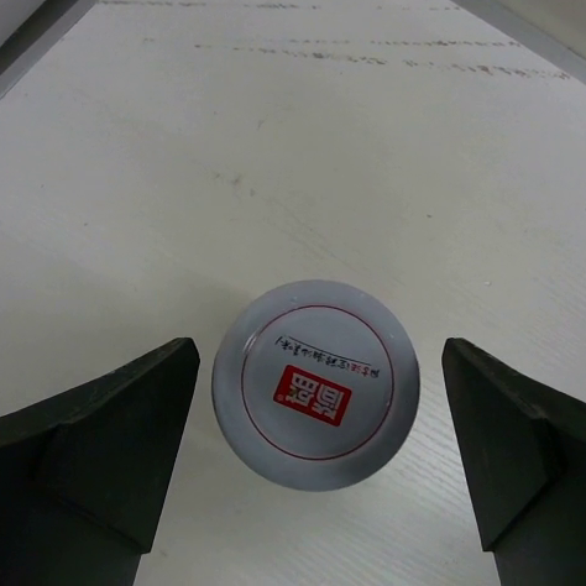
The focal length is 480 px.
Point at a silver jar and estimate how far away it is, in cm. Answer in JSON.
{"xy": [315, 383], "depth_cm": 13.9}
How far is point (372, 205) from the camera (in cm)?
25.8
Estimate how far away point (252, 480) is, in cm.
22.0
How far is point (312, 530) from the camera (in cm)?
21.8
